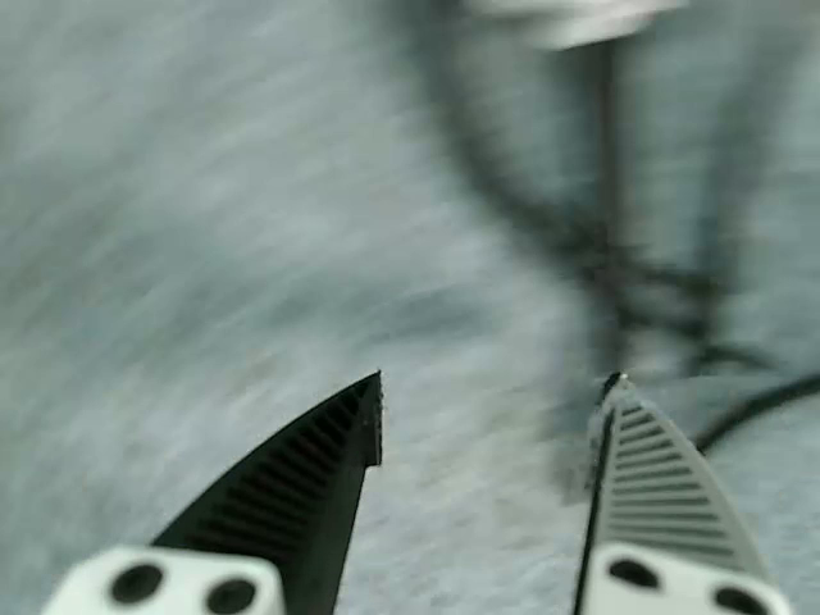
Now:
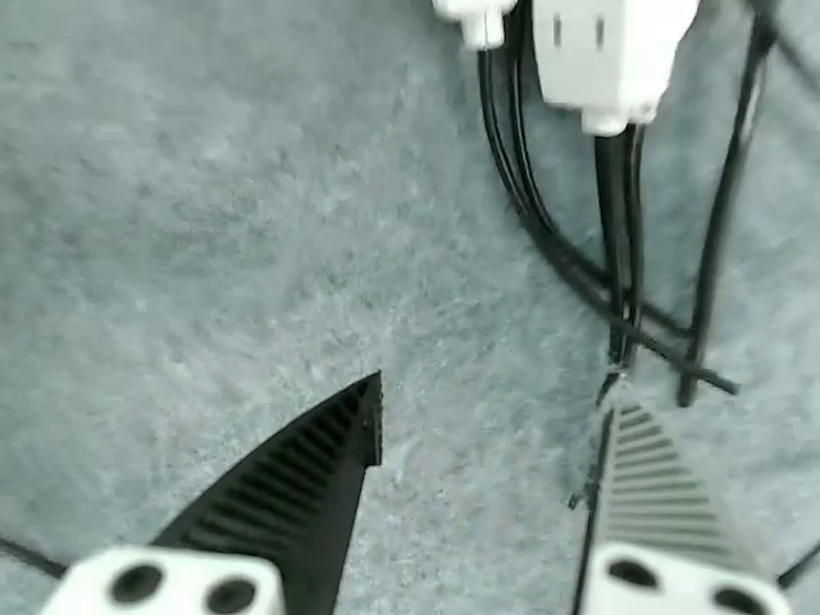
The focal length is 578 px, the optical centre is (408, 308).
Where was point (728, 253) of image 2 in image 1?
[740, 187]
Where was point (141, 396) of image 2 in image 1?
[48, 457]
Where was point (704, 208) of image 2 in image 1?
[704, 133]
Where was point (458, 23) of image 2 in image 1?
out of view
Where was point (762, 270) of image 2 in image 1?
[787, 203]
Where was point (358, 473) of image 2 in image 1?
on the gripper
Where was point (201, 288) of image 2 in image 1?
[75, 331]
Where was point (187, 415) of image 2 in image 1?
[108, 470]
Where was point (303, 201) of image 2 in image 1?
[168, 206]
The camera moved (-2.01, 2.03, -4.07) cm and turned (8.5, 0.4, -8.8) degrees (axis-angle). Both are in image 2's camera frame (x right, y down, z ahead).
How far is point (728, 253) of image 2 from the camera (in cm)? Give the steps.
In image 1: (740, 187)
Lens distortion: small
With the camera's turn undone = (740, 187) rotated by (-8.5, -0.4, 8.8) degrees = (738, 325)
Parallax in y = 325 - 253 = 72 px
Pixels from centre = 325 - 308 = 17 px
Depth = (focal length * move down - pixels from centre * move ahead) / parallax = (578 * 2.03 - 17 * (-4.07)) / 72 = (1173.34 - (-69.19)) / 72 = 1242.53 / 72 = 17.3 cm
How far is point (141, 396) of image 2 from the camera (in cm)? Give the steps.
In image 1: (48, 457)
Lens distortion: small
With the camera's turn undone = (48, 457) rotated by (-8.5, -0.4, 8.8) degrees = (0, 492)
Parallax in x = 0 - 141 = -141 px
Pixels from centre = 0 - 408 = -408 px
Depth = (focal length * move right - pixels from centre * move ahead) / parallax = (578 * (-2.01) - (-408) * (-4.07)) / (-141) = (-1161.78 - 1660.56) / (-141) = -2822.34 / (-141) = 20.0 cm
